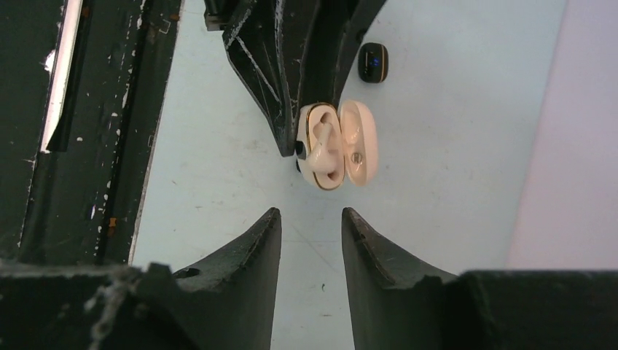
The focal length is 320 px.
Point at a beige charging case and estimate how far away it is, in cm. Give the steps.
Position in the image: (353, 140)
Edge pixels: (333, 106), (340, 185)
Size in the image = √((340 - 333)² + (185 - 106)²) = 79 px
True size ≈ 4.9 cm
Depth = focal length × true size / size in the image = 320 × 4.9 / 79 = 19.8 cm
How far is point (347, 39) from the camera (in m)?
0.174
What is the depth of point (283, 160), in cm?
40.4
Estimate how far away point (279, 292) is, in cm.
42.4
